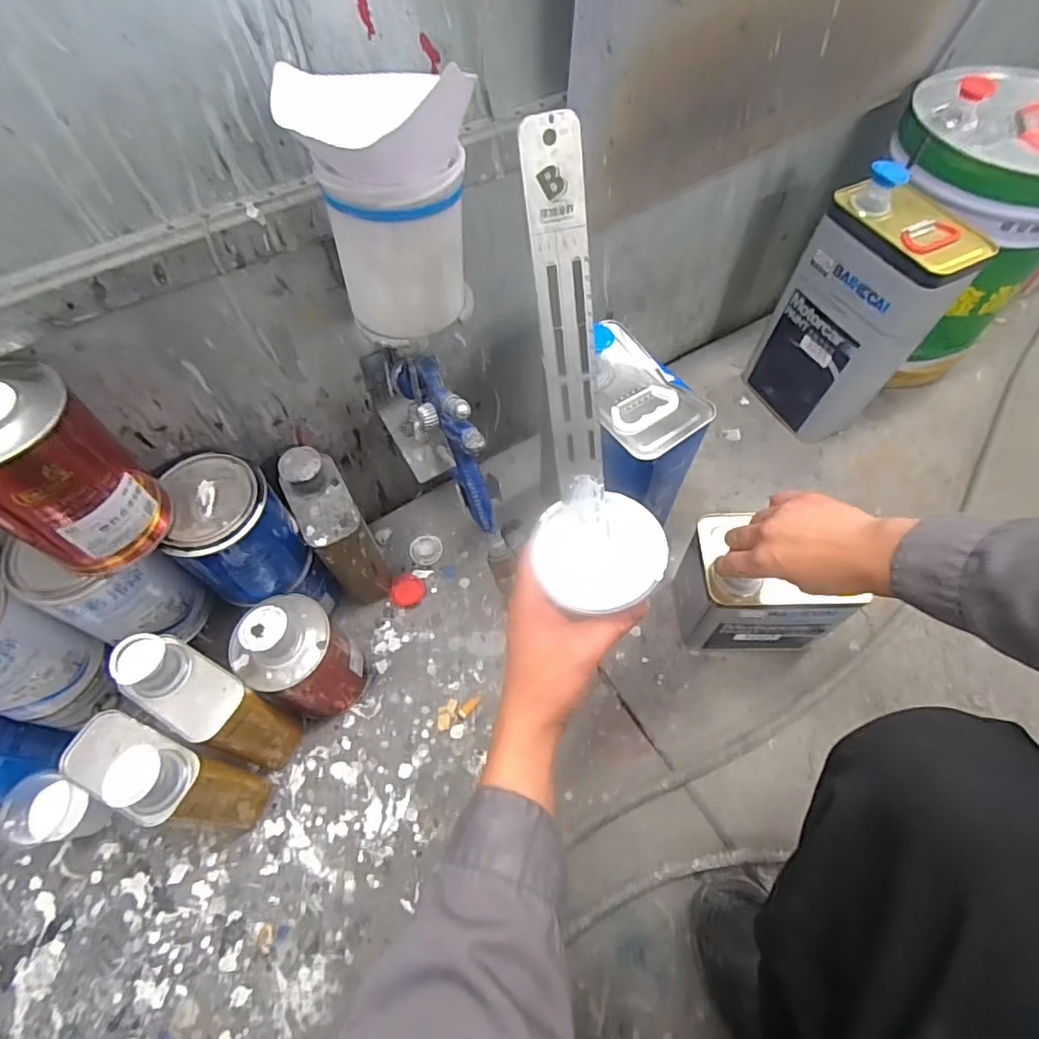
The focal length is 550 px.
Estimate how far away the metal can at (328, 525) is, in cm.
66.0
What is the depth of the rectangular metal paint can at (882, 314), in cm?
76.5
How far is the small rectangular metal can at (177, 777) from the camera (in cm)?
53.2
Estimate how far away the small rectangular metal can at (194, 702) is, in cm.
56.3
